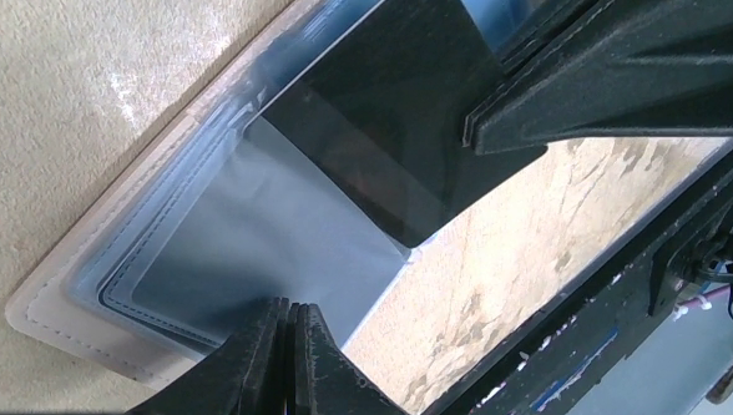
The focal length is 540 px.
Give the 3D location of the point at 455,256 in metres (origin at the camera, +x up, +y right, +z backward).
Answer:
(-0.020, 0.035, -0.218)

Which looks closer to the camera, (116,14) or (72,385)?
(116,14)

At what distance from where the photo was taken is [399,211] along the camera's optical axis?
163mm

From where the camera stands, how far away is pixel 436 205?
0.168 metres

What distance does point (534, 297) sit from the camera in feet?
0.949

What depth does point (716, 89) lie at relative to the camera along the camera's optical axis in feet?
0.471

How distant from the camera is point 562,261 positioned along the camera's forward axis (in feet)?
0.960

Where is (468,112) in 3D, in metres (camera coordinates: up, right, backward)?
(0.025, 0.027, -0.147)

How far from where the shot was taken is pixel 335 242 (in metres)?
0.158

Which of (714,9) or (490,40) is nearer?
(714,9)

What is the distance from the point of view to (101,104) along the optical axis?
10.3 centimetres

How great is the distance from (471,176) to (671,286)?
0.312 meters

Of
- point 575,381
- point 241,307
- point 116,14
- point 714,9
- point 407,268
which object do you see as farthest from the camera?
point 575,381

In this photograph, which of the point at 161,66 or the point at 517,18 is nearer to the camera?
the point at 161,66

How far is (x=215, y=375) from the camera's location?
0.087m

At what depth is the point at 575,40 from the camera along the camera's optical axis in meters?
0.126

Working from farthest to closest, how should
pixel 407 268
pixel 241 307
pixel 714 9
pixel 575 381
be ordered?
1. pixel 575 381
2. pixel 407 268
3. pixel 241 307
4. pixel 714 9

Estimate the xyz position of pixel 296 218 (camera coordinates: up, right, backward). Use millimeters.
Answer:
(-3, -20, -145)

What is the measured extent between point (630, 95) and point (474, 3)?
0.047 m

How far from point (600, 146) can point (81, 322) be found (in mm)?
230

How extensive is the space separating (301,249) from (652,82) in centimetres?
9.9

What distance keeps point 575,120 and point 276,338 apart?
0.309 ft

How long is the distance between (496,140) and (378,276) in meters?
0.061
